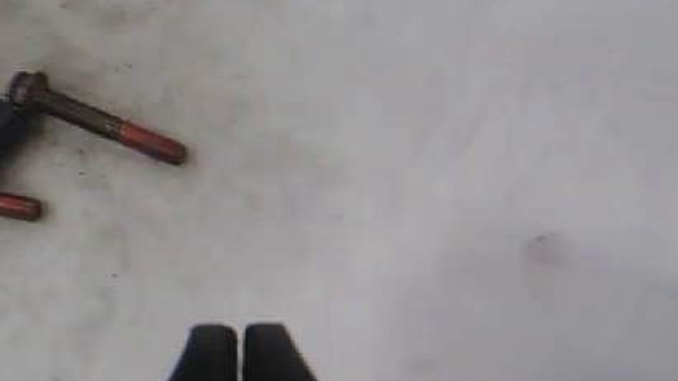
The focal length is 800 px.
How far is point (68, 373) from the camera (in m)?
0.315
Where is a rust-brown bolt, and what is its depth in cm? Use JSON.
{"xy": [30, 91], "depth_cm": 32.2}
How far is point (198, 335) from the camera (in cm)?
10.8
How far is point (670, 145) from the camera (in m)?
0.305
